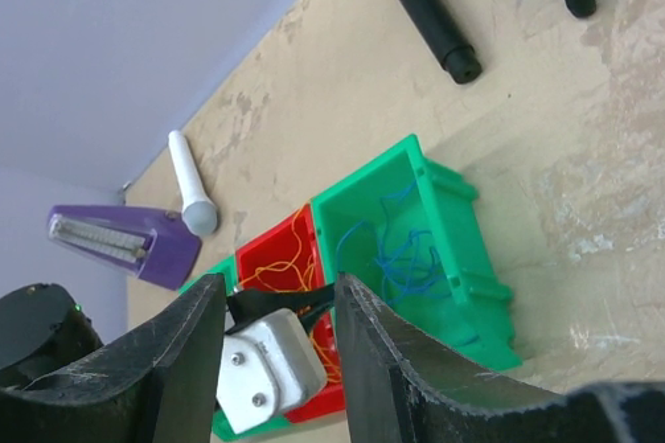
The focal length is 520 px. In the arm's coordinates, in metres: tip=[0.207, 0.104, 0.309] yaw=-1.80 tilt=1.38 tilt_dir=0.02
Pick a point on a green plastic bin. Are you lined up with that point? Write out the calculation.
Green plastic bin: at (463, 310)
Spot straight below the gripper: (651, 363)
Offset right in the picture ≈ -0.078 m
Offset up in the picture ≈ 0.036 m
Picture right, in the arm's axes = (cos(yaw), sin(yaw)) = (cos(-1.80), sin(-1.80)) = (-0.227, -0.974)
Picture up, in the arm's axes = (-sin(yaw), cos(yaw)) = (0.974, -0.227)
Move = offset right × picture right + offset up × picture up = -0.078 × (-0.227, -0.974) + 0.036 × (0.974, -0.227) = (0.053, 0.068) m
Target = tip + move = (0.207, 0.104) + (0.053, 0.068) = (0.260, 0.172) m
Distance to move = √(0.053² + 0.068²) = 0.086 m
Lined up (within 0.02 m)? 0.086 ≥ 0.02, so no
